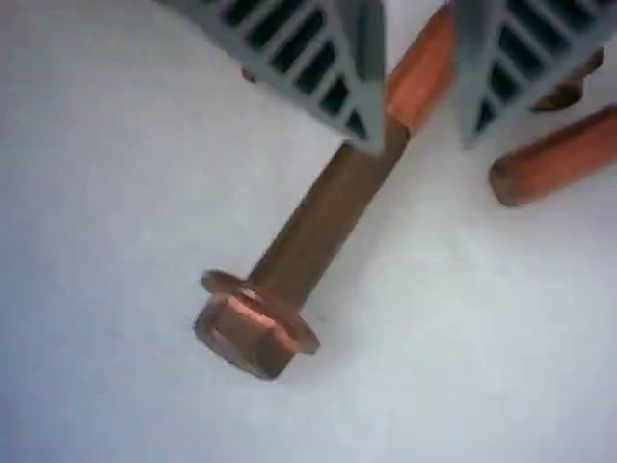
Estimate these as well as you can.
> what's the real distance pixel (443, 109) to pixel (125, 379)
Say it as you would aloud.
Nineteen centimetres.
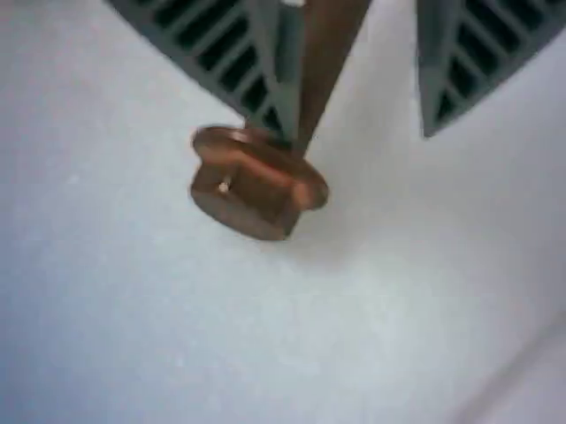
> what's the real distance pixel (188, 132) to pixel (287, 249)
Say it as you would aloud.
Six centimetres.
